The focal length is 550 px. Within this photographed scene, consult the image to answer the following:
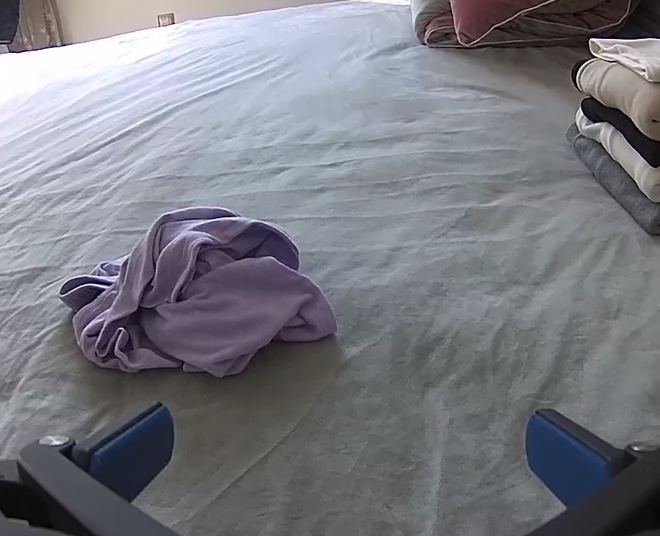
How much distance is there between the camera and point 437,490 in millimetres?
280

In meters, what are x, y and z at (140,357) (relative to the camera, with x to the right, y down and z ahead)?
(-0.136, 0.064, 0.371)

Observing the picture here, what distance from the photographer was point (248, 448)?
31.8 cm

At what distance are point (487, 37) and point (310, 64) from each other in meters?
0.357

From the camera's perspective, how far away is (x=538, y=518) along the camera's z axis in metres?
0.256

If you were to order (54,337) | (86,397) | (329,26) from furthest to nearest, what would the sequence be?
(329,26) → (54,337) → (86,397)

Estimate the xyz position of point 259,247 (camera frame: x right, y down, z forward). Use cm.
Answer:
(-5.2, -1.5, 40.4)

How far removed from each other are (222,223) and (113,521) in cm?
34.0

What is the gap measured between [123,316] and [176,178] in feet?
0.942

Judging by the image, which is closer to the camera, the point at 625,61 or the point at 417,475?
the point at 417,475

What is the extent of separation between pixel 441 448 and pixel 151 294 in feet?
0.757

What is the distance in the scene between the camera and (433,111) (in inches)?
28.28

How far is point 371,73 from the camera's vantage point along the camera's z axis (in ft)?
2.902

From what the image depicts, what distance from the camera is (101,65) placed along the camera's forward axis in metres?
1.233

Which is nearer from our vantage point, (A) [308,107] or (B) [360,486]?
(B) [360,486]

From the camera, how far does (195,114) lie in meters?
0.810

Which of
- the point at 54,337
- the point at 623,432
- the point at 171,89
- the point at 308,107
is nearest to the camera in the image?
the point at 623,432

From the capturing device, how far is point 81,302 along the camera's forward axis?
0.430m

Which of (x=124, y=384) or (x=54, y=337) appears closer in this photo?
(x=124, y=384)

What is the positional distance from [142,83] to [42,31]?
1965 millimetres

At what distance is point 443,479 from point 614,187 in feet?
1.255

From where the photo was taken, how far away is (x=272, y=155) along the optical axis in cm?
65.7

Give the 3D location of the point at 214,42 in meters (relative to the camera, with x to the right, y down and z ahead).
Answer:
(-0.279, -0.540, 1.217)
